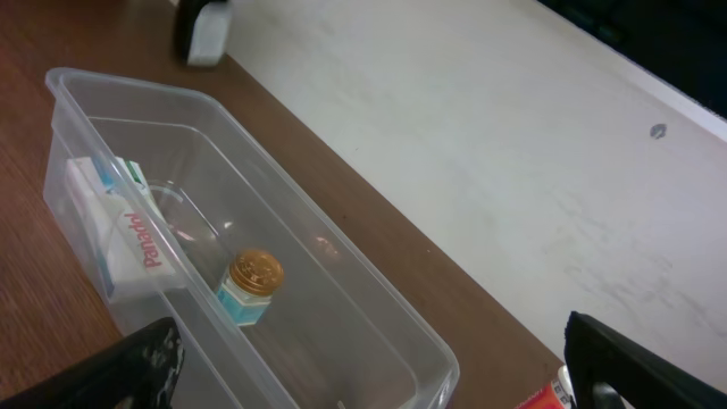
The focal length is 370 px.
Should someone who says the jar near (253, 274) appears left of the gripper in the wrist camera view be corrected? no
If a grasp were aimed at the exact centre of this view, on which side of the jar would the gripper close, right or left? right
